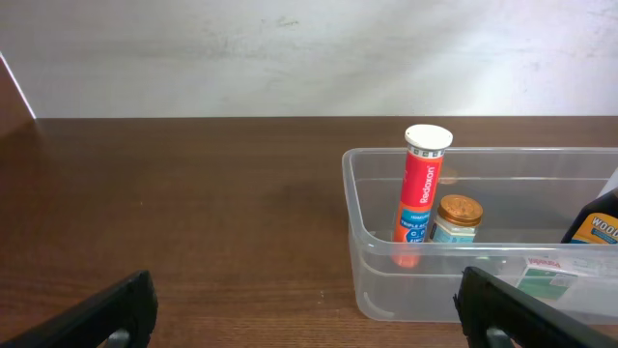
Right now, the bottle at pixel (593, 230) is 0.315 metres from the gripper tips.
